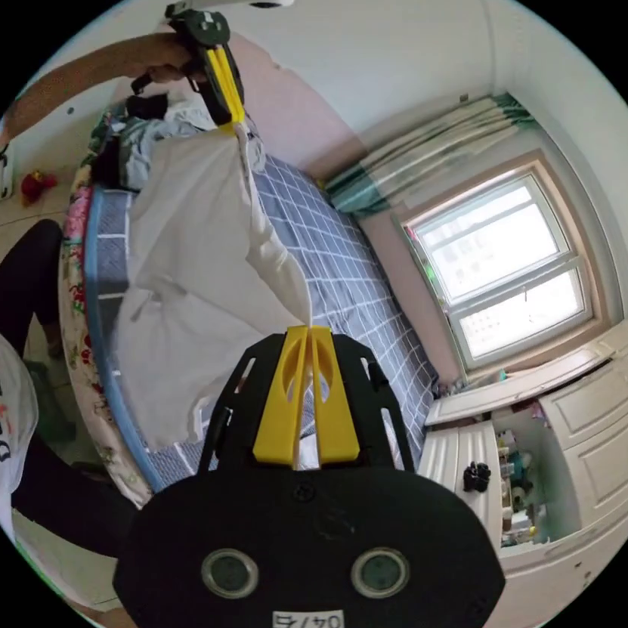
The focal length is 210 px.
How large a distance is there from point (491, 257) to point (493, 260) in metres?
0.029

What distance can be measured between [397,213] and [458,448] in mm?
1727

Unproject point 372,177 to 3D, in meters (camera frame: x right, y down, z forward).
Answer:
(0.430, -1.041, 1.392)

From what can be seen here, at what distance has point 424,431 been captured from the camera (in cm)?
112.8

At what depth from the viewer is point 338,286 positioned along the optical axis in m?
1.083

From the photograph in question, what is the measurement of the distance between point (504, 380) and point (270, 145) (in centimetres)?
223.7

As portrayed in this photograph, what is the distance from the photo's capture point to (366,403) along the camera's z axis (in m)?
0.071

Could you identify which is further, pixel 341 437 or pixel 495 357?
pixel 495 357

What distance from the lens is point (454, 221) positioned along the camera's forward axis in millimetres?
1549

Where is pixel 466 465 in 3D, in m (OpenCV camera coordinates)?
(0.756, 0.732, 0.704)

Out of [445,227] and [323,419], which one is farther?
[445,227]

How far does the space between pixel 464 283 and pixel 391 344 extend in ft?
3.246

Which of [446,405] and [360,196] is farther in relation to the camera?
[360,196]

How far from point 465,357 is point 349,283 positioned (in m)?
1.299

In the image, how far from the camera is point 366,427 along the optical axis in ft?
0.205

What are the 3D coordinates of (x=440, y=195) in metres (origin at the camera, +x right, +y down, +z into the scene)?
(0.971, -0.943, 1.341)

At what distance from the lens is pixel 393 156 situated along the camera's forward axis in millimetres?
1286

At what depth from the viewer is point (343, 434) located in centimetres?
6.2

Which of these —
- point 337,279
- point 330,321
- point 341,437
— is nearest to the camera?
point 341,437

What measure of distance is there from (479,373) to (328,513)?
1.987 metres

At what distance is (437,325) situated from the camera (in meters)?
1.546

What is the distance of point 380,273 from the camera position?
1.699 meters

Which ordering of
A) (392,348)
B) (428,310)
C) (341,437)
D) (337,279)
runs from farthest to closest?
(428,310)
(392,348)
(337,279)
(341,437)
